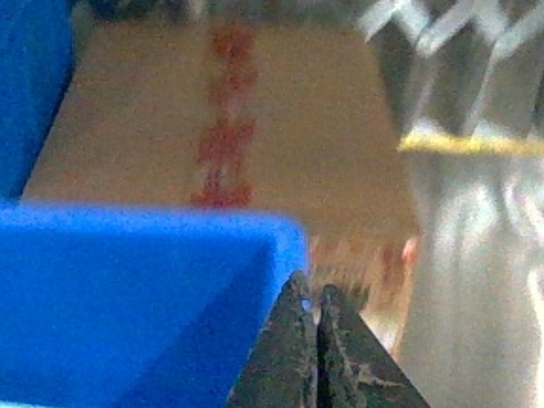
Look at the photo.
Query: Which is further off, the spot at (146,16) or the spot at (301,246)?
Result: Of the pair the spot at (146,16) and the spot at (301,246), the one farther out is the spot at (146,16).
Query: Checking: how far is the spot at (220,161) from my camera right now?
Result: The depth of the spot at (220,161) is 77.9cm.
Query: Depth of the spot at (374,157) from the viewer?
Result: The depth of the spot at (374,157) is 80.4cm.
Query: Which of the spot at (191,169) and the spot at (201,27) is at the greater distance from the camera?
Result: Comparing the spot at (201,27) and the spot at (191,169), the more distant object is the spot at (201,27).
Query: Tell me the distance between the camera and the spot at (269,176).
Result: The estimated depth of the spot at (269,176) from the camera is 76.8cm.
